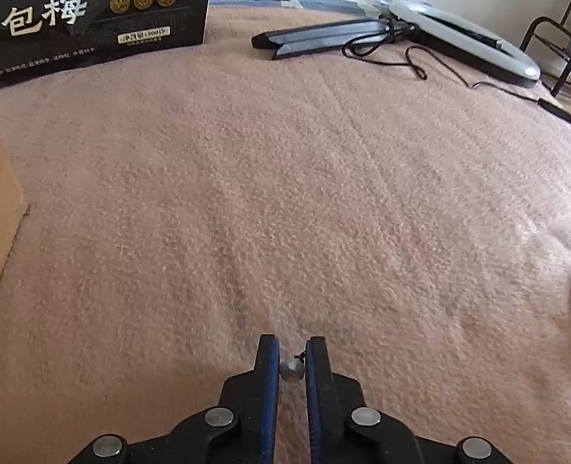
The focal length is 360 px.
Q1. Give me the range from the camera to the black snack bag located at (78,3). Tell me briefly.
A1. It's about 0.214 metres away.

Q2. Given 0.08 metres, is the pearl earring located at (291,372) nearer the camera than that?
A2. No.

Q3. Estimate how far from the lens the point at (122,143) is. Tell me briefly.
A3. The point at (122,143) sits about 0.192 metres away.

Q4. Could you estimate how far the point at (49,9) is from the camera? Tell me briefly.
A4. The depth is 0.203 metres.

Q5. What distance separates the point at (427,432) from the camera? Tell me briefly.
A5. Its depth is about 0.115 metres.

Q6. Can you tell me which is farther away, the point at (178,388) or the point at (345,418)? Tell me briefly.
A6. Probably the point at (178,388).

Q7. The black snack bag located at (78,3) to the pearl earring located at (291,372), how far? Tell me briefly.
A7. The distance is about 0.307 metres.

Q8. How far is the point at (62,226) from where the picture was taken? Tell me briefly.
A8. Roughly 0.151 metres from the viewpoint.

